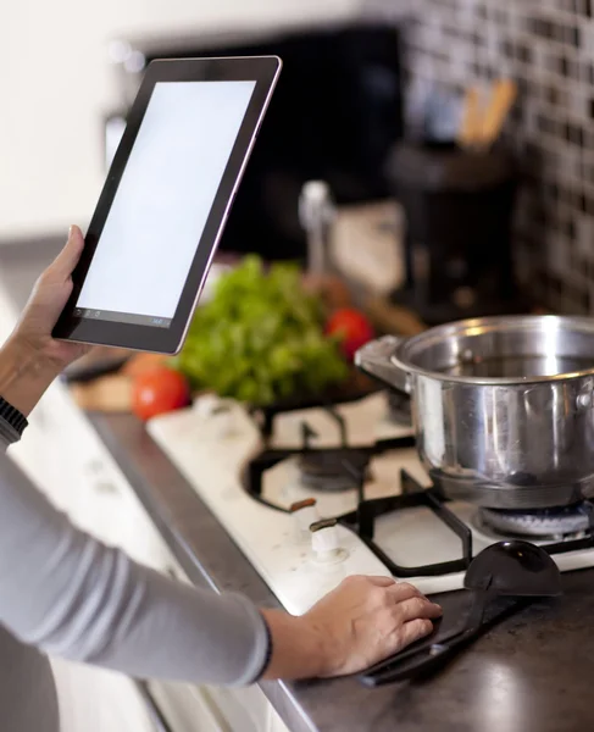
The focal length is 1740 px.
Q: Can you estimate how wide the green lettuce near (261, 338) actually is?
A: roughly 0.6ft
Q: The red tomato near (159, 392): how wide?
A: roughly 0.2ft
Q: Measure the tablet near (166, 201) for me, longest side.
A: roughly 0.9ft
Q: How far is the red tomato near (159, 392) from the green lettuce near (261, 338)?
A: roughly 0.5ft
